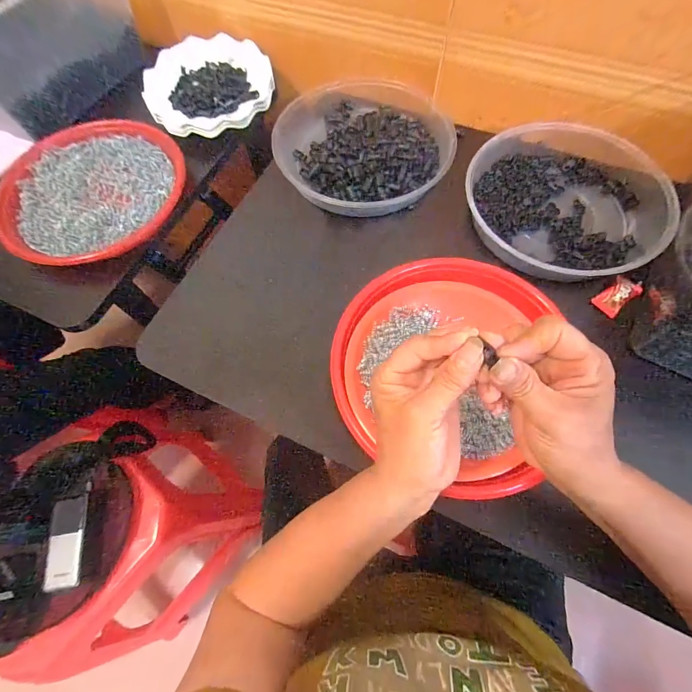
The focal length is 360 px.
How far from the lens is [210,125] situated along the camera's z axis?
0.504 m

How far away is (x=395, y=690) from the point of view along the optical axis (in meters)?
0.229

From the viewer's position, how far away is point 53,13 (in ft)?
1.574

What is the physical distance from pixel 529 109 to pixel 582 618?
48.89 inches

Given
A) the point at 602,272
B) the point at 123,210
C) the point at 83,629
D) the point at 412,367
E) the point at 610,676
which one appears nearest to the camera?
the point at 412,367

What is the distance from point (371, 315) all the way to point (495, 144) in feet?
0.935

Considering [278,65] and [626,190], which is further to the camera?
[278,65]

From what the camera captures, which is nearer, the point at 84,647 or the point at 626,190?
the point at 626,190

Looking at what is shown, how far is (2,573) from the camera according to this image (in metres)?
0.530

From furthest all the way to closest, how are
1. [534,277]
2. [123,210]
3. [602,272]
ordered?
1. [123,210]
2. [534,277]
3. [602,272]

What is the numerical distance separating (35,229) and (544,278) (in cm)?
63.0

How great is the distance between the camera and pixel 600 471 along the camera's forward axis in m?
0.216

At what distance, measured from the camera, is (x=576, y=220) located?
0.431m

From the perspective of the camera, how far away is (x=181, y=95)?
1.738ft

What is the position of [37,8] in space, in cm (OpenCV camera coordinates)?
(-40.1, -44.0, 46.4)

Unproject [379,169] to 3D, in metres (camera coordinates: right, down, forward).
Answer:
(0.042, -0.222, 0.447)

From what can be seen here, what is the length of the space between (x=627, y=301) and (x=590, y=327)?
44 millimetres

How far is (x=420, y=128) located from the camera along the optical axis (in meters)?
0.510

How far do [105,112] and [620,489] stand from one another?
0.826 m

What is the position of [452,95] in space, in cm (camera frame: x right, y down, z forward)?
(14.8, -34.7, 49.3)

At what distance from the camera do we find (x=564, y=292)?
40.9cm

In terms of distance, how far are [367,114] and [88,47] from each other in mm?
430

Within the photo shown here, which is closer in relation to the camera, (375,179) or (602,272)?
(602,272)
